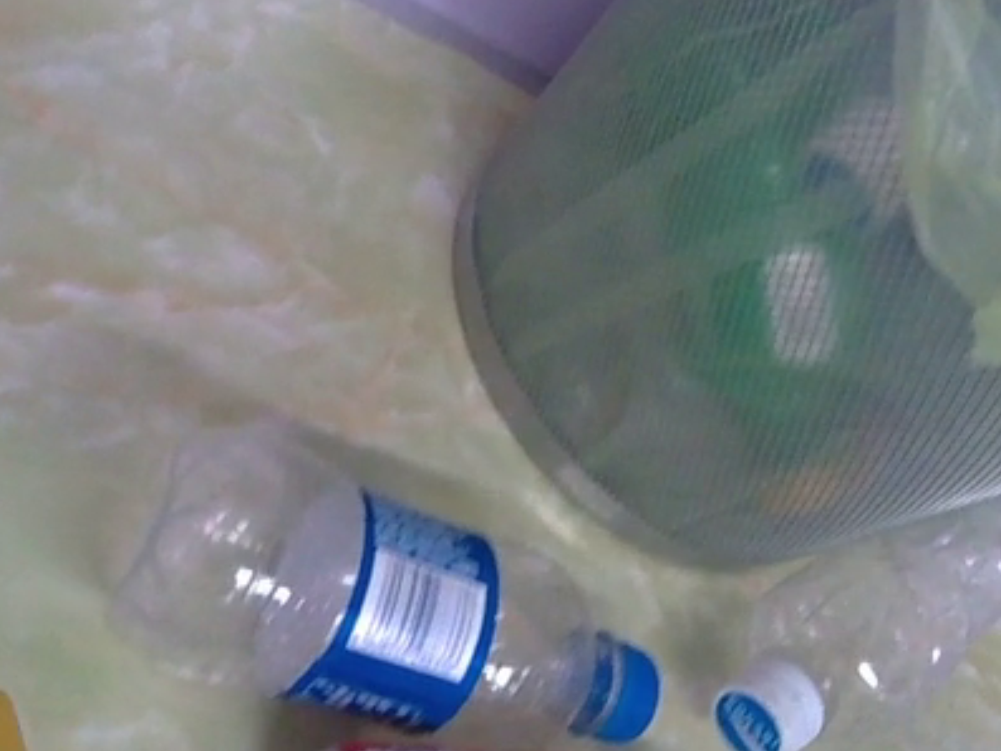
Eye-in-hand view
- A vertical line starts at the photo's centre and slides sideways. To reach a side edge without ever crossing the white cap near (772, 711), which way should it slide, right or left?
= left
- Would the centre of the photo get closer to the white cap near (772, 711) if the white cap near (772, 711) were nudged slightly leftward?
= yes
